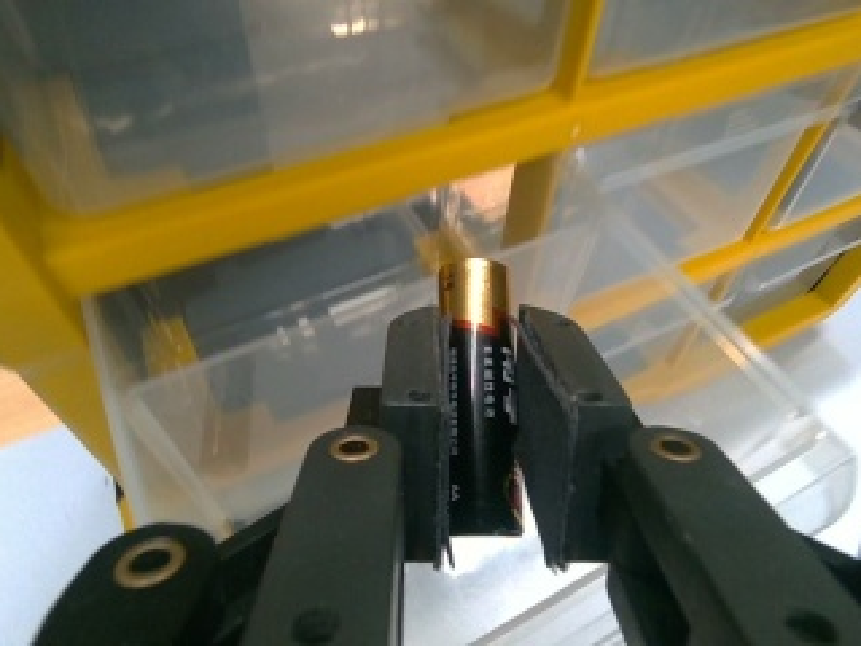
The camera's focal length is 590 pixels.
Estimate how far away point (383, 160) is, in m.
0.126
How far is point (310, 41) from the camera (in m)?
0.109
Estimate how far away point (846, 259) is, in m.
0.338
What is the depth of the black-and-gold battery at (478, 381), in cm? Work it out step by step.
Actual size ≈ 4.9 cm
Edge pixels: (473, 259), (486, 533)
Apparent size = √((486 - 473)² + (533 - 259)²) = 274 px
Distance = focal length · actual size / apparent size = 590 · 4.9 / 274 = 10.6 cm
